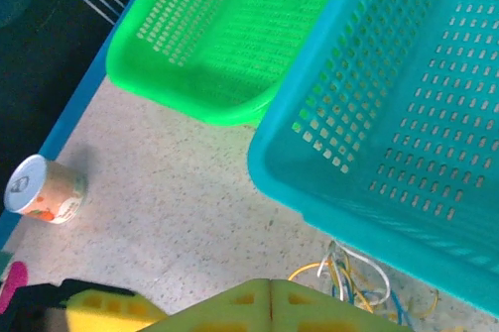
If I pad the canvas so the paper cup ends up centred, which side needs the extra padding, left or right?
left
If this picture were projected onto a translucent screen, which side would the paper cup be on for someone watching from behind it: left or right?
right
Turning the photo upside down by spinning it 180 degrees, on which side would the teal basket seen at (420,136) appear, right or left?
left
